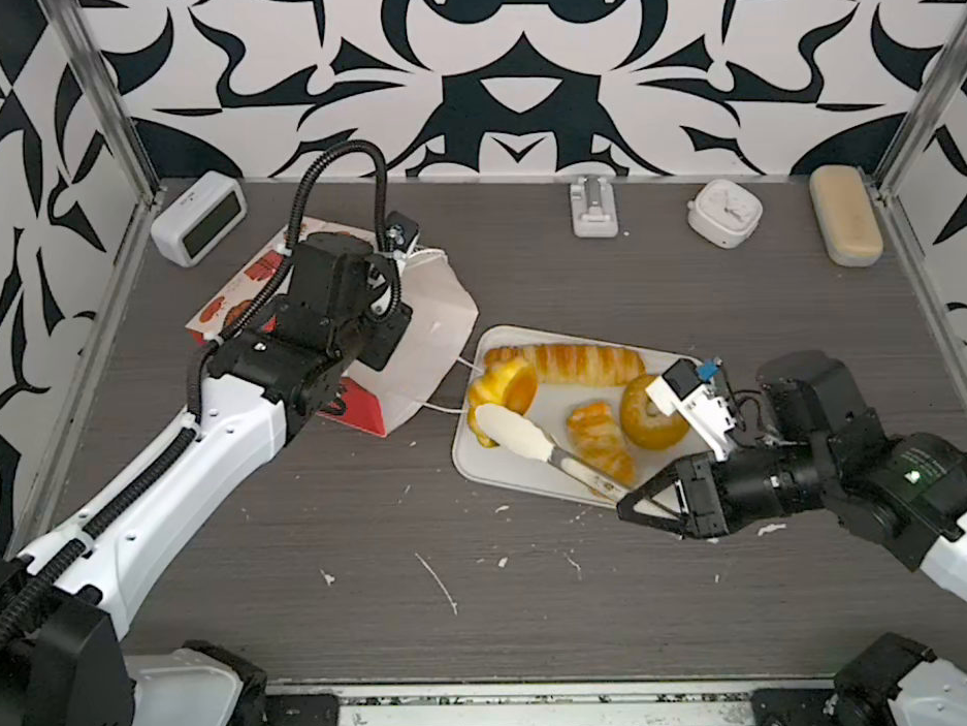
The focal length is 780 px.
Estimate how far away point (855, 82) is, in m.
1.150
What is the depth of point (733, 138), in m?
1.228
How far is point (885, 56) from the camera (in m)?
1.114
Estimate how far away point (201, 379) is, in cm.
55.9
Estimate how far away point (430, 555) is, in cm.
86.7
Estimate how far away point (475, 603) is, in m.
0.834
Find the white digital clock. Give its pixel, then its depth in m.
(195, 226), 1.089 m
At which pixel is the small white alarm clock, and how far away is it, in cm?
(723, 212), 115.0 cm
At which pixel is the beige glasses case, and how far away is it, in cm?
(850, 228), 112.5 cm
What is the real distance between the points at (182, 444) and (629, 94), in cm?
85.4
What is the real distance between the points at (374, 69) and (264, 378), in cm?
66.0
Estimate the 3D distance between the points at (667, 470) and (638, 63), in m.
0.646
